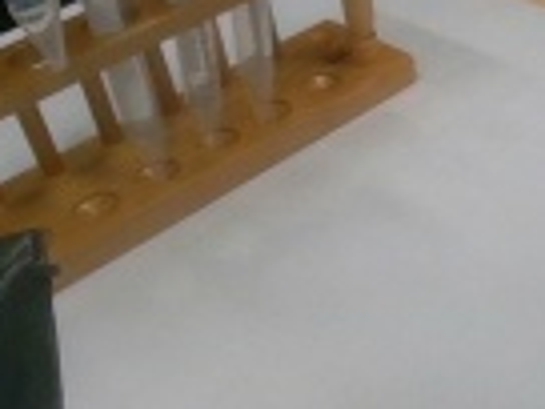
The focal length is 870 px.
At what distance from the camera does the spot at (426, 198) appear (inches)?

I'd estimate 14.0 inches.

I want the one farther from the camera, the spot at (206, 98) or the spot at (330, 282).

The spot at (206, 98) is further.

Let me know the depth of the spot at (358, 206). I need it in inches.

14.2 inches.

